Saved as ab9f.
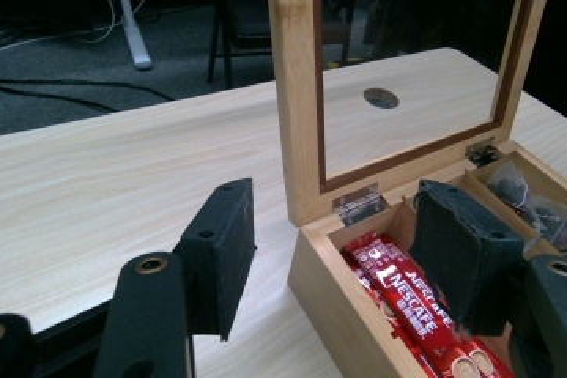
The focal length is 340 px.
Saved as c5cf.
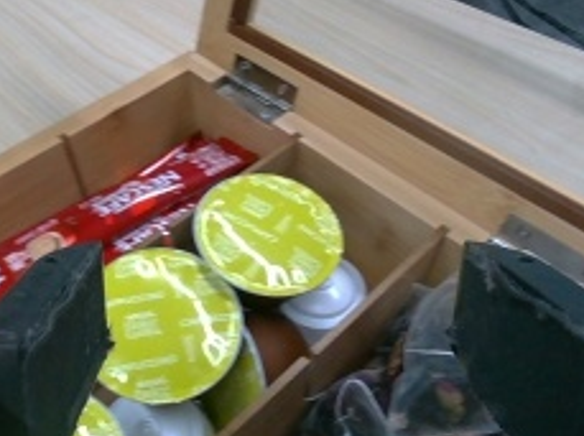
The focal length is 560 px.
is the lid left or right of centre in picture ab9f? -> right
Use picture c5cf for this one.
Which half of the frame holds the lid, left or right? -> left
